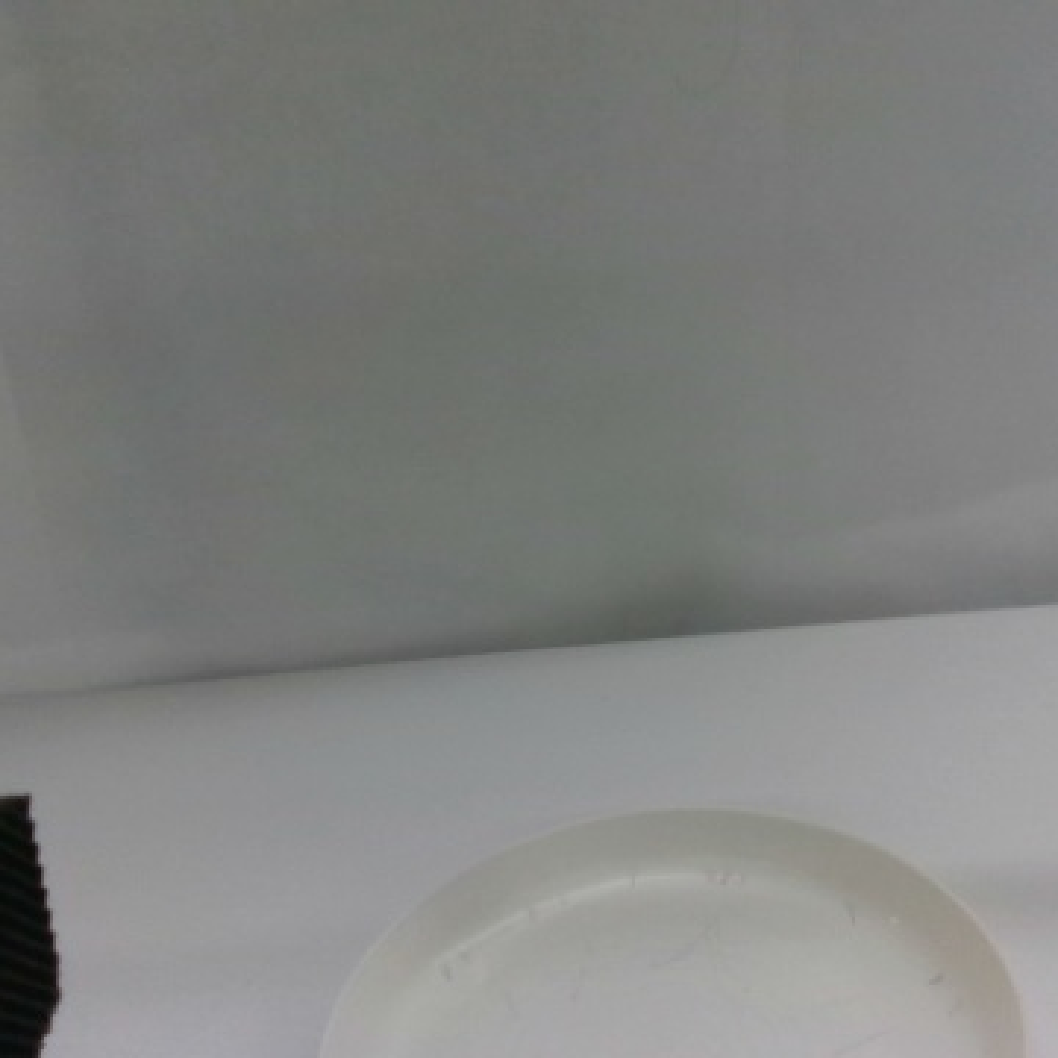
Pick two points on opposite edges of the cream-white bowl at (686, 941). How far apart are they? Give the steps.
Physical size ≈ 17.1 cm
Edges: (386, 934), (985, 934)
Size in pixels = 985 - 386 = 599 px
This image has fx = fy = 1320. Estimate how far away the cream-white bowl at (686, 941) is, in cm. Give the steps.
Distance = focal length * physical size / size in pixels = 1320 * 17.1 / 599 = 37.7 cm
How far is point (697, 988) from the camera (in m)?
0.381
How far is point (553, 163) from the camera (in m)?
0.547
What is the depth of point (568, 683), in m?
0.579
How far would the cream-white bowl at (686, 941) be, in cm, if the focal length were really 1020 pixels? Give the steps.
Distance = focal length * physical size / size in pixels = 1020 * 17.1 / 599 = 29.1 cm
